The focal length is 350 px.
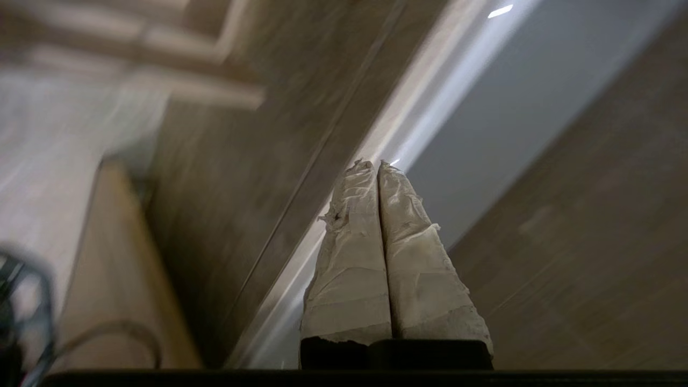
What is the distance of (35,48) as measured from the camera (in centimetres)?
31.2

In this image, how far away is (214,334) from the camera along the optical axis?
76.0 centimetres

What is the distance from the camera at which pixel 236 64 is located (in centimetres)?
50.0
